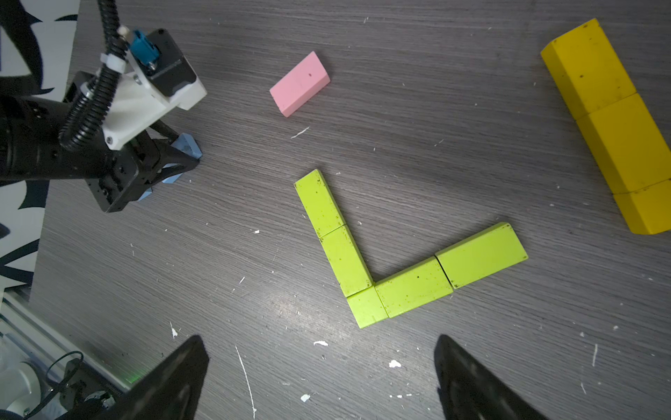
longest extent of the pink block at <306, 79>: 0.059 meters.
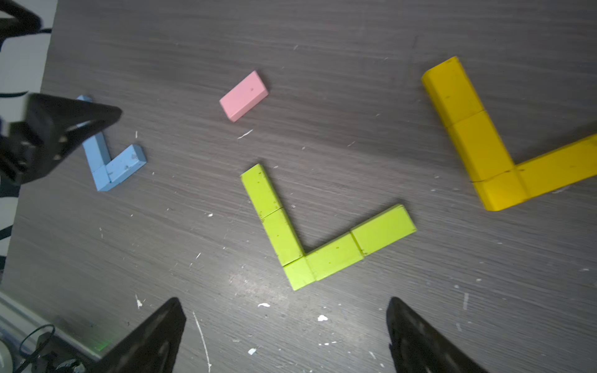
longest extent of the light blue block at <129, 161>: 0.067 meters.
